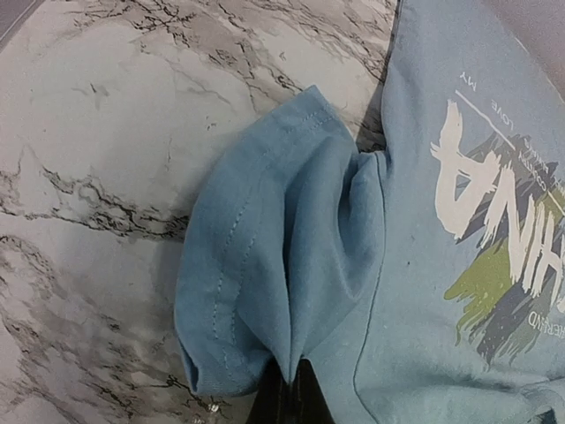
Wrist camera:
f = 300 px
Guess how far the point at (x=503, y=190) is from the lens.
~22.5 centimetres.
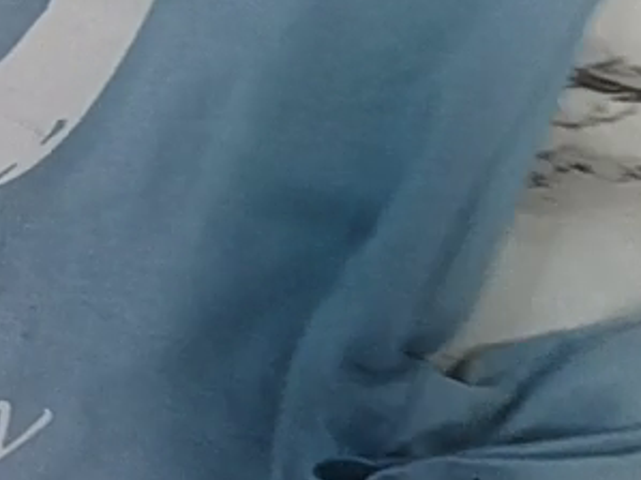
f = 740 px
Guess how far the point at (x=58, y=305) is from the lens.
~13.0 centimetres.
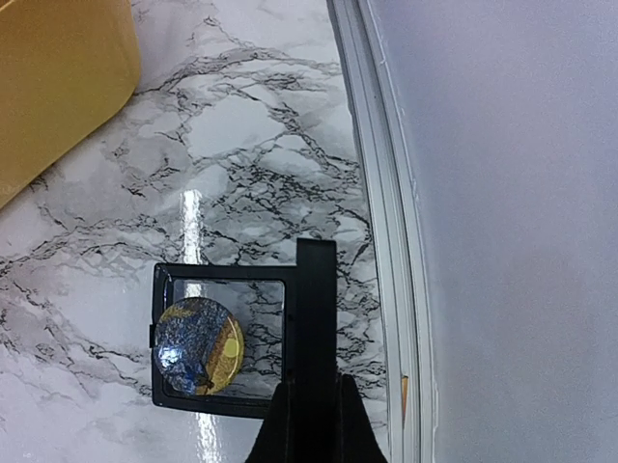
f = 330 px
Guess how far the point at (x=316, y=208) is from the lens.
~18.6 centimetres.
